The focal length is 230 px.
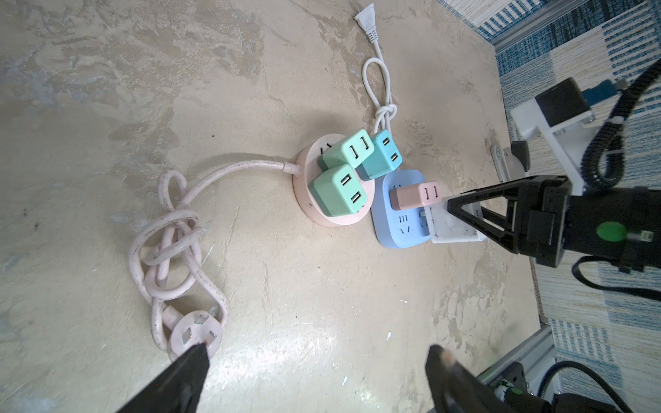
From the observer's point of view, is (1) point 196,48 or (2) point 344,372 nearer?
(1) point 196,48

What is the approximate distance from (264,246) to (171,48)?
0.20m

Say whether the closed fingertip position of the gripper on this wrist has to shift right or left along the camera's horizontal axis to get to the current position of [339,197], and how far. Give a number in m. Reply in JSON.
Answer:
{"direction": "right", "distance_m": 0.020}

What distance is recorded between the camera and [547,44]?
0.59 m

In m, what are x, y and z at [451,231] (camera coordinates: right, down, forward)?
(0.168, 0.037, 0.289)

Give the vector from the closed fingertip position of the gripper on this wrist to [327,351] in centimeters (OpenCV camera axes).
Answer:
(1.2, 10.8, 16.5)

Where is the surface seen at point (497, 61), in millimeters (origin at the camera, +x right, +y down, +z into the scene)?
(539, -387, 688)

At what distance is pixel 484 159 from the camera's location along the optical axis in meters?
0.53

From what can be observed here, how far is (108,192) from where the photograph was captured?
7.17 inches

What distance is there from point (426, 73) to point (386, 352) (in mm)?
461

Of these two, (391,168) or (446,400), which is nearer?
(446,400)

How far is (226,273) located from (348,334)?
160 mm

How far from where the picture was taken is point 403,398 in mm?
305

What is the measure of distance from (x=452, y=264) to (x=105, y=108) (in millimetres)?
496

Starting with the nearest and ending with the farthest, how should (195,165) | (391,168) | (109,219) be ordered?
(109,219) < (195,165) < (391,168)

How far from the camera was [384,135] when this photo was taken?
24.4cm

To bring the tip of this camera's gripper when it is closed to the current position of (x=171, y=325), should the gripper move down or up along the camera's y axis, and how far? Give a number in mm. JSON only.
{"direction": "down", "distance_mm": 41}

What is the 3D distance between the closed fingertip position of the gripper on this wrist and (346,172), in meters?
0.14

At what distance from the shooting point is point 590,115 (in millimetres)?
191

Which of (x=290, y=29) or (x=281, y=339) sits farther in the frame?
(x=290, y=29)

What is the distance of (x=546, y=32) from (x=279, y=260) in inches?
33.80

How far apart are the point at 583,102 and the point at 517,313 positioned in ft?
1.60

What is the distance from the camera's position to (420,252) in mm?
365

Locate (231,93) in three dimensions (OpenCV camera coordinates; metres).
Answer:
(-0.090, -0.105, 0.245)

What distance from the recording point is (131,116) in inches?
7.77

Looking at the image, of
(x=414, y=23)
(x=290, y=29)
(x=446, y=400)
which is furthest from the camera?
(x=414, y=23)

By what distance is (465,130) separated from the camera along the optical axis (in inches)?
19.75
